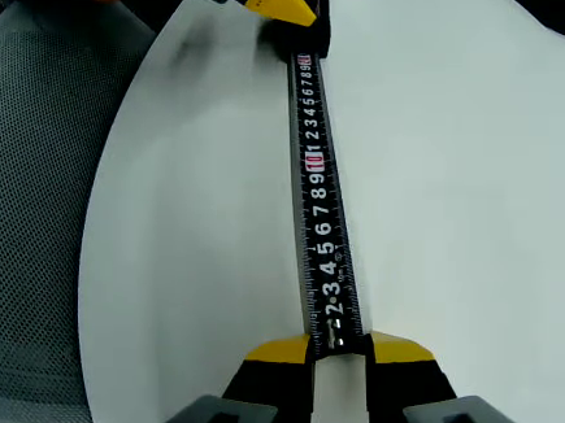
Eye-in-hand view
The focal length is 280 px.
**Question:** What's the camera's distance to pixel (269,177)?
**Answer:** 16.7 centimeters

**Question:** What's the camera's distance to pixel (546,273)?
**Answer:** 10.8 centimeters

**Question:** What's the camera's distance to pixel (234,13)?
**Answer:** 27.2 centimeters

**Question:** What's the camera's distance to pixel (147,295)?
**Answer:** 15.4 centimeters

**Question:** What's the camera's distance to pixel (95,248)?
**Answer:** 17.6 centimeters

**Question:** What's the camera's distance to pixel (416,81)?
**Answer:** 17.9 centimeters

